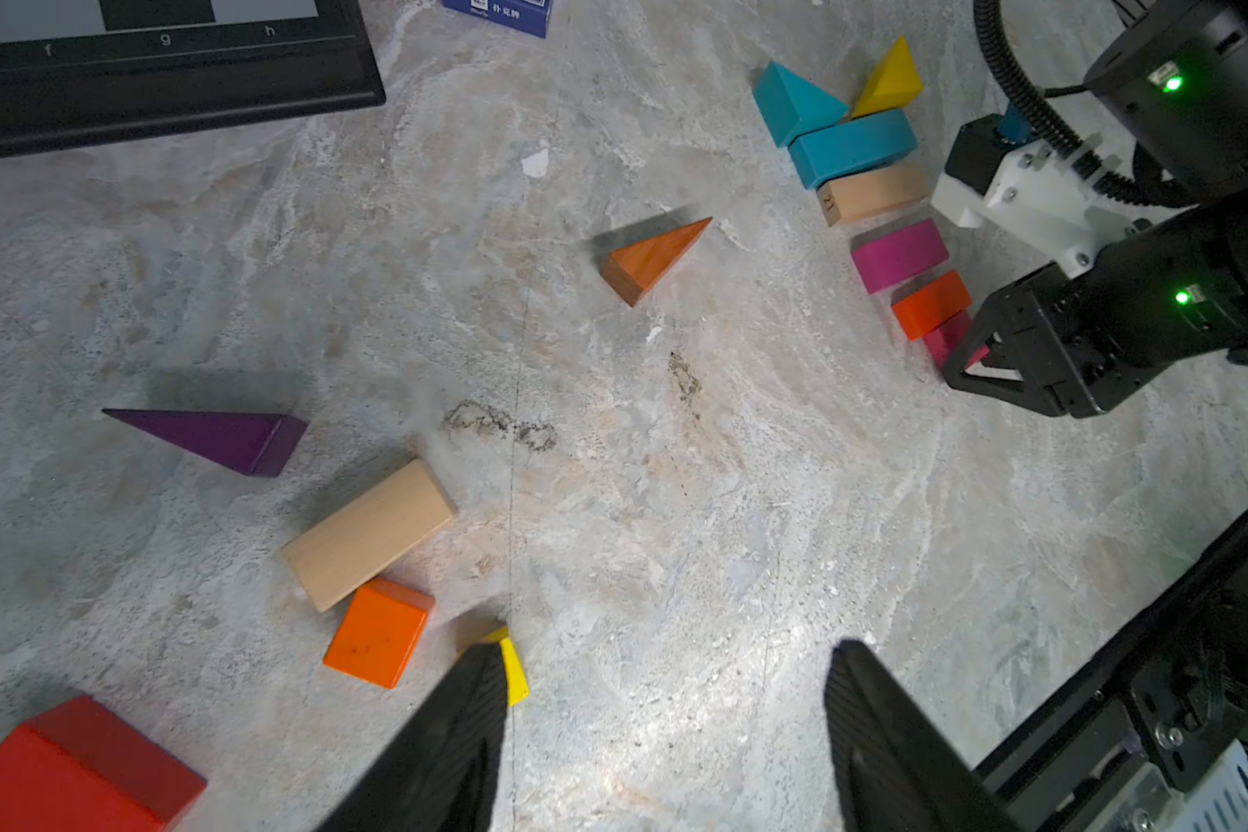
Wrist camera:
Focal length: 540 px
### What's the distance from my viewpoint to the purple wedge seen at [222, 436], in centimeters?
21.4 cm

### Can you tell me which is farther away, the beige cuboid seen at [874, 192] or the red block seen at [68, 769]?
The beige cuboid

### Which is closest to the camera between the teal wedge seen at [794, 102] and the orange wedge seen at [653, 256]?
The orange wedge

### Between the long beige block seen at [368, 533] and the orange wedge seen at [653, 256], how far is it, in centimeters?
17.4 cm

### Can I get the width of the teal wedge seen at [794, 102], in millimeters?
48 mm

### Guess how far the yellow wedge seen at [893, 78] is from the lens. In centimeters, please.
35.1 cm

